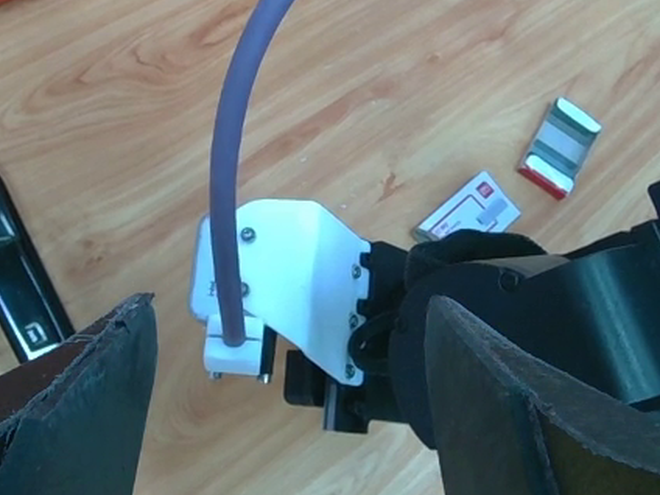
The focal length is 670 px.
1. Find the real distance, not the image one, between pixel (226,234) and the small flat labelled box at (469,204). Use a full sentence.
The 3D distance between pixel (226,234) and the small flat labelled box at (469,204) comes to 28.2 cm.
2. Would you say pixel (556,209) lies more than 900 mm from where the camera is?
nope
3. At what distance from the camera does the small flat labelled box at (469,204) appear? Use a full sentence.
The small flat labelled box at (469,204) lies at roughly 44.7 cm from the camera.
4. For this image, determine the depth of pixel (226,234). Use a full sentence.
Pixel (226,234) has a depth from the camera of 19.4 cm.
